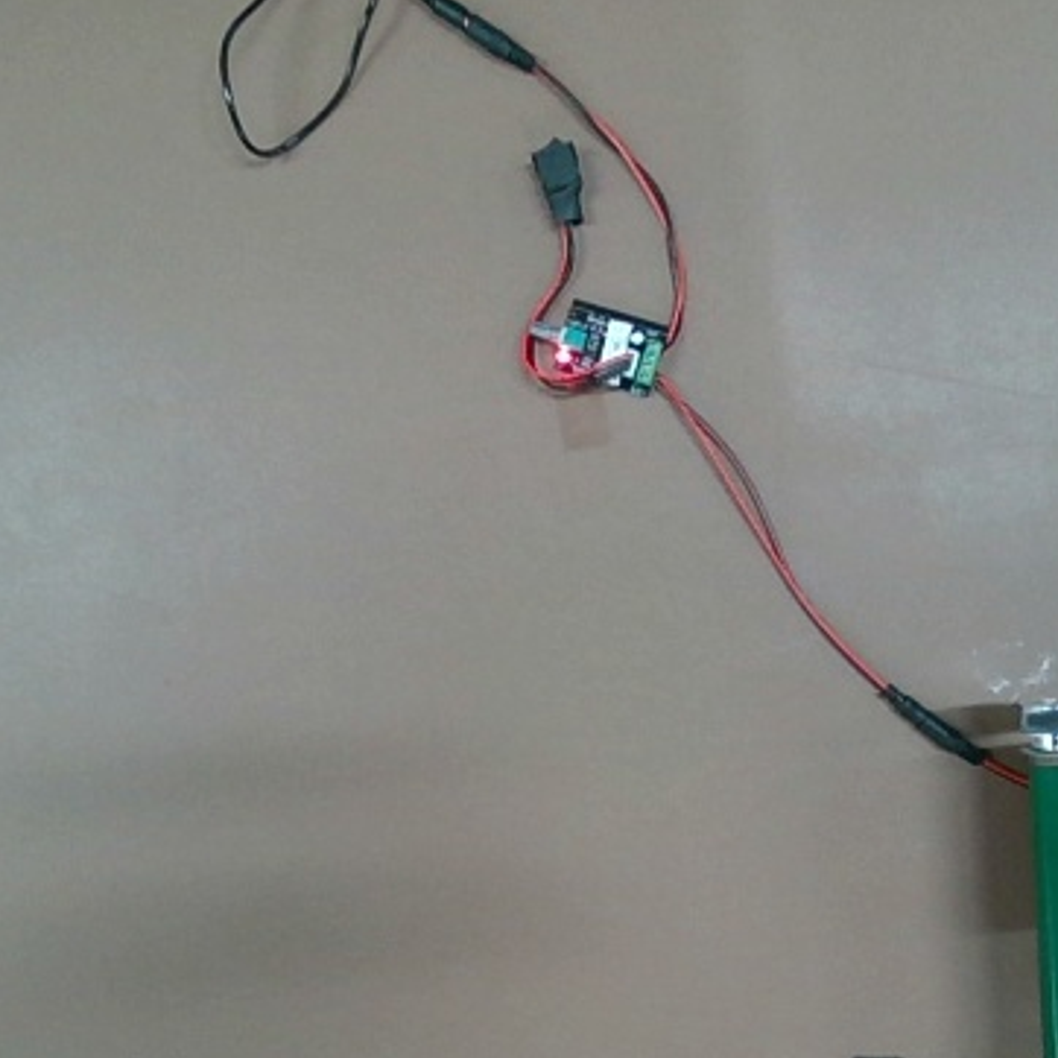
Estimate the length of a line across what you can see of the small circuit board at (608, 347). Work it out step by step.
Physical span ≈ 5.0 cm
Edges: (561, 334), (659, 362)
Apparent span = sqrt((659 - 561)^2 + (362 - 334)^2) = 102 px
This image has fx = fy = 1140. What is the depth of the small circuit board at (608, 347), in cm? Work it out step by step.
Distance from the camera = focal length * physical span / apparent span = 1140 * 5.0 / 102 = 55.9 cm
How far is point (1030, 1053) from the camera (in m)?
0.585
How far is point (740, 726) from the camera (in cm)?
57.5
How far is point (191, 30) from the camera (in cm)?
55.3
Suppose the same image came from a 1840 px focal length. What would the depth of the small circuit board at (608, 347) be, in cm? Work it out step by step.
Distance from the camera = focal length * physical span / apparent span = 1840 * 5.0 / 102 = 90.2 cm
